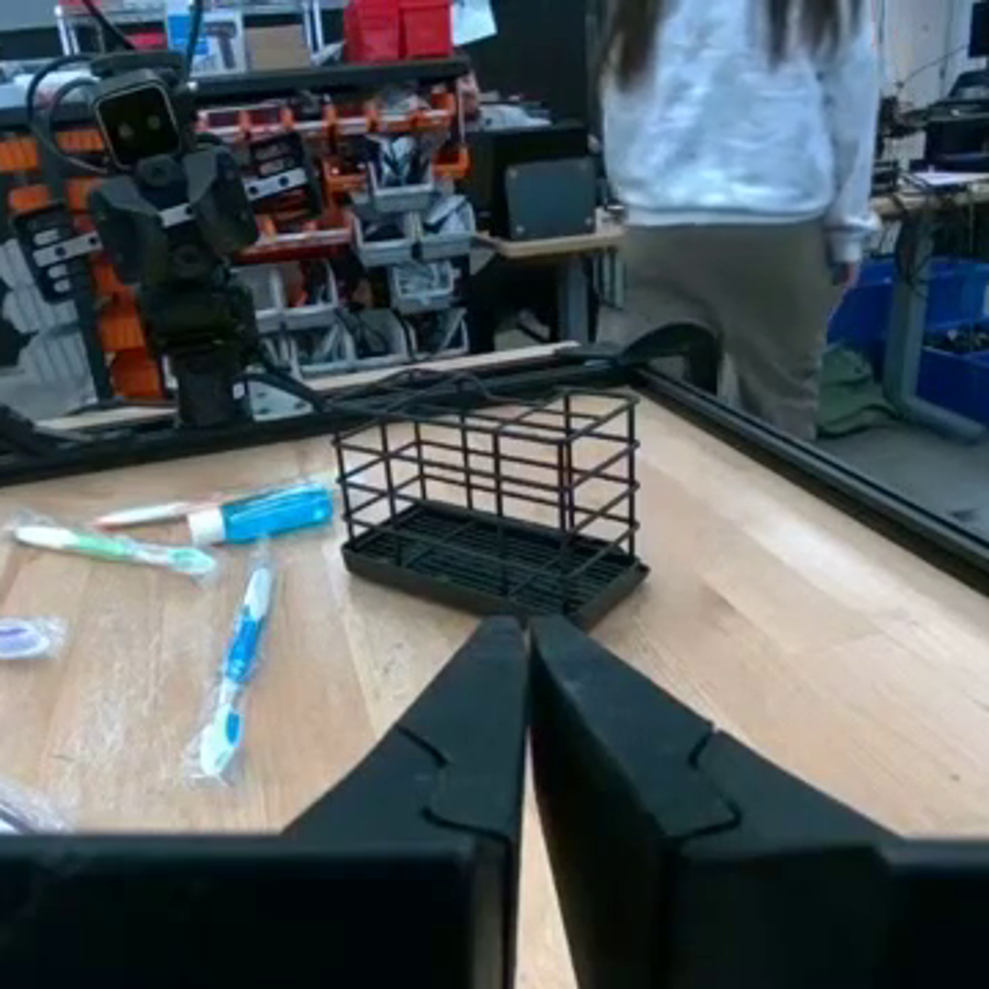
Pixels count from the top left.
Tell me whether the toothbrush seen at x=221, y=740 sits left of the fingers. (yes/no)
Yes
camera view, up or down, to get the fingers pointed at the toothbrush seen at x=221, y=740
Down
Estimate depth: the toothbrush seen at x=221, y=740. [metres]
Approx. 0.374 m
